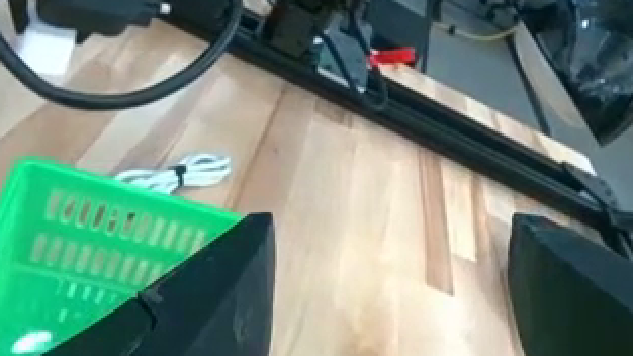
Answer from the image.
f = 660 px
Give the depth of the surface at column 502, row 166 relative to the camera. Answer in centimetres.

63.5 centimetres

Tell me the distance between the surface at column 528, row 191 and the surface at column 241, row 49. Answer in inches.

12.2 inches

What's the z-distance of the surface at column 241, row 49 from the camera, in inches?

23.6 inches

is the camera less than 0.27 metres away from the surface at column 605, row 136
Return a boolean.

false

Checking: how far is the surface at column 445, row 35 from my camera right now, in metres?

3.516 metres

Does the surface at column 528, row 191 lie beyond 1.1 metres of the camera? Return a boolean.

false

